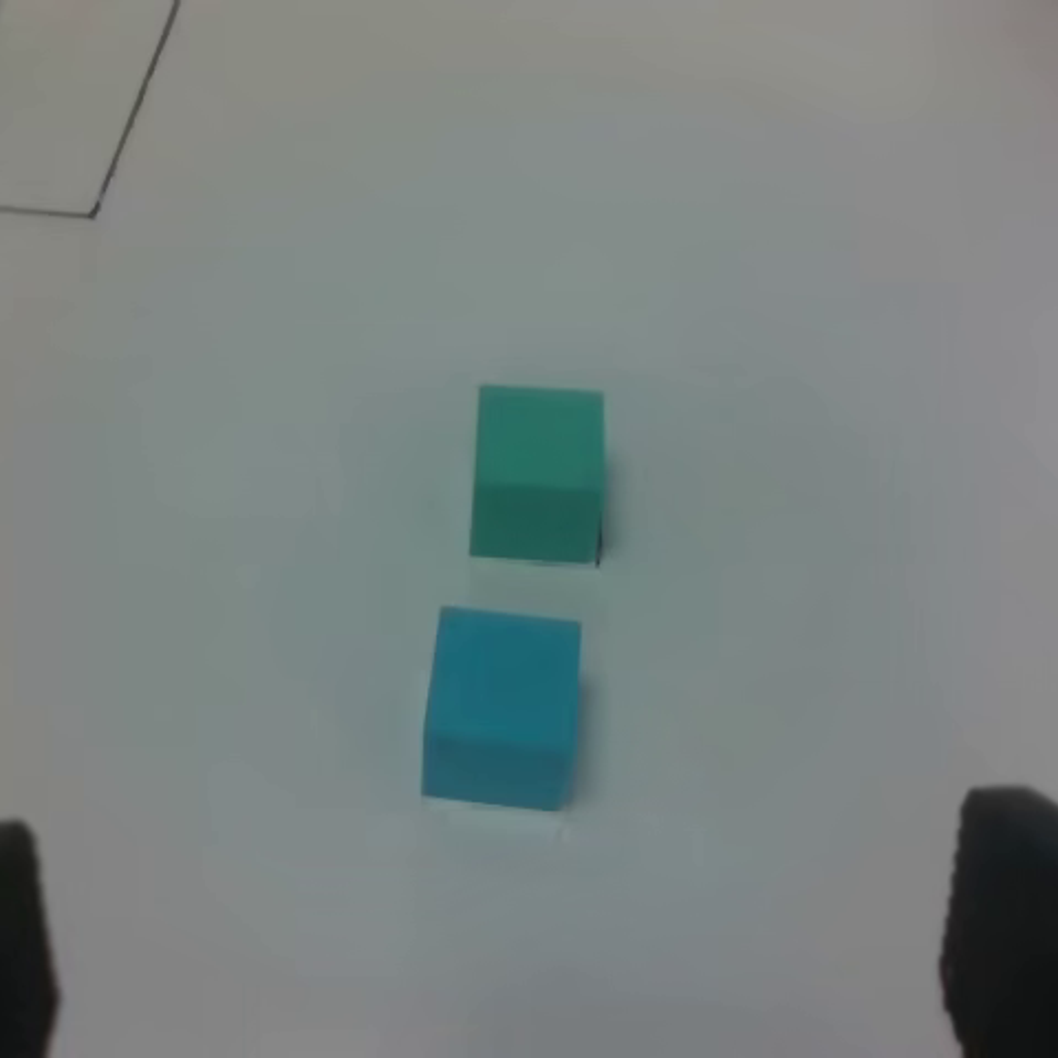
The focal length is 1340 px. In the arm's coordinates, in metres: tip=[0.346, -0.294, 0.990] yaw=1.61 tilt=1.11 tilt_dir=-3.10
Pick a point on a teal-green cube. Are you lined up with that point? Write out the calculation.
Teal-green cube: at (536, 512)
Spot straight below the gripper: below the image
Error right in the image ≈ 0.037 m
Error up in the image ≈ 0.220 m
Image right, in the arm's axes = (cos(yaw), sin(yaw)) = (cos(1.61), sin(1.61)) = (-0.039, 0.999)
Image up, in the arm's axes = (-sin(yaw), cos(yaw)) = (-0.999, -0.039)
Move = error right × image right + error up × image up = 0.037 × (-0.039, 0.999) + 0.220 × (-0.999, -0.039) = (-0.221, 0.028) m
New position = tip + move = (0.346, -0.294) + (-0.221, 0.028) = (0.125, -0.266) m
Distance to move = √((-0.221)² + 0.028²) = 0.223 m
Lined up (within 0.02 m)? 0.223 ≥ 0.02, so no
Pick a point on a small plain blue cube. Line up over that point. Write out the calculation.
Small plain blue cube: at (503, 699)
Spot straight below the gripper: below the image
Error right in the image ≈ 0.022 m
Error up in the image ≈ 0.144 m
Image right, in the arm's axes = (cos(yaw), sin(yaw)) = (cos(1.61), sin(1.61)) = (-0.039, 0.999)
Image up, in the arm's axes = (-sin(yaw), cos(yaw)) = (-0.999, -0.039)
Move = error right × image right + error up × image up = 0.022 × (-0.039, 0.999) + 0.144 × (-0.999, -0.039) = (-0.145, 0.016) m
New position = tip + move = (0.346, -0.294) + (-0.145, 0.016) = (0.201, -0.278) m
Distance to move = √((-0.145)² + 0.016²) = 0.146 m
Lined up to begin with (within 0.02 m)? 0.146 ≥ 0.02, so no
